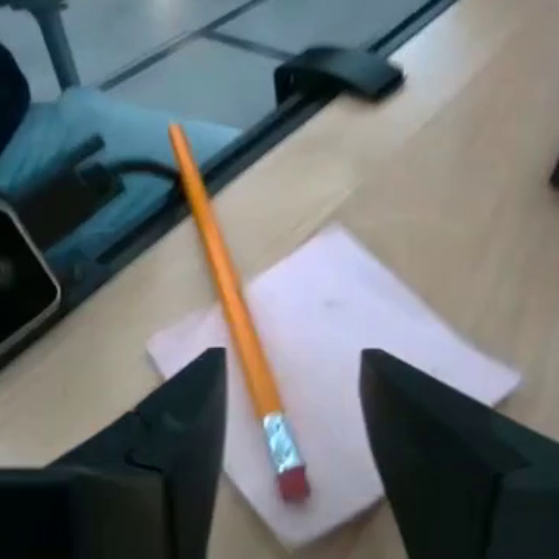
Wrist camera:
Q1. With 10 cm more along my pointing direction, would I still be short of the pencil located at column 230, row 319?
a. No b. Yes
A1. a

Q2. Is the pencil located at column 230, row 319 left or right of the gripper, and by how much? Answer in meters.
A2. 0.015 m to the left.

